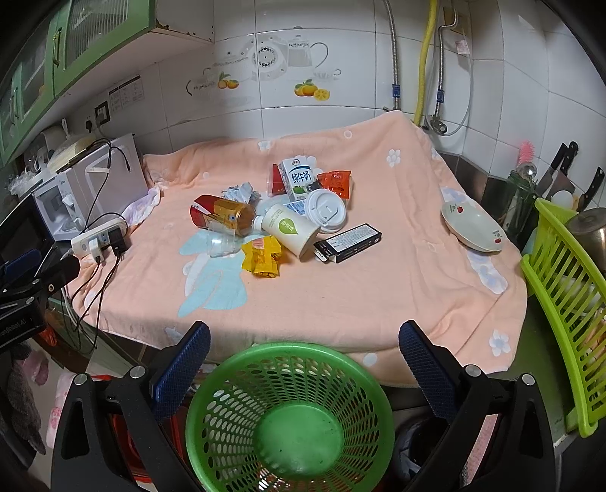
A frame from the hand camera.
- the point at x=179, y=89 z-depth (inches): 19.9
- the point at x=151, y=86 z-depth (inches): 18.9
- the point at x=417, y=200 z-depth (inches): 19.3
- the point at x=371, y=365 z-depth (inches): 12.2
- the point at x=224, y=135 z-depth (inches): 24.5
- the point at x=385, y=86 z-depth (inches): 19.7
